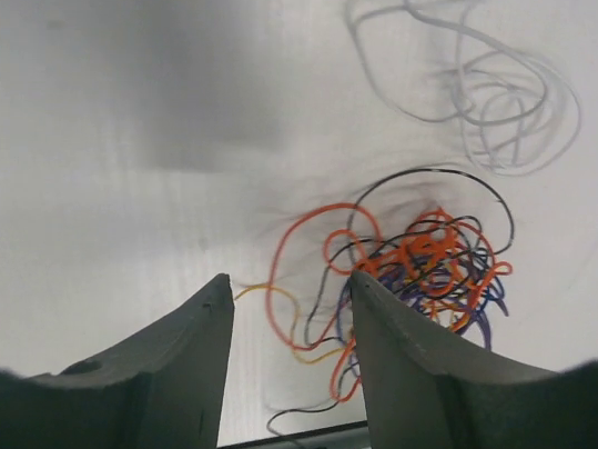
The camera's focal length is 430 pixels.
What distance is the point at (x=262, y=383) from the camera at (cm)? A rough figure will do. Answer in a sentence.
It's about 26 cm away.

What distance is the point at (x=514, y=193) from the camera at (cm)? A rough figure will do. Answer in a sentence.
It's about 23 cm away.

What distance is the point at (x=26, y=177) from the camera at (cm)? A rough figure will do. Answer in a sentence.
It's about 16 cm away.

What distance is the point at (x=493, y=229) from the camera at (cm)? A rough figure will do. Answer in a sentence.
It's about 24 cm away.

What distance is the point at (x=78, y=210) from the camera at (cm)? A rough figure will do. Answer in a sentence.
It's about 18 cm away.

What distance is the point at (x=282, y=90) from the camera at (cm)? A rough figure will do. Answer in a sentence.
It's about 17 cm away.

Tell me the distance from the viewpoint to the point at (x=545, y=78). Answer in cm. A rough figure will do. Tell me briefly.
20 cm.

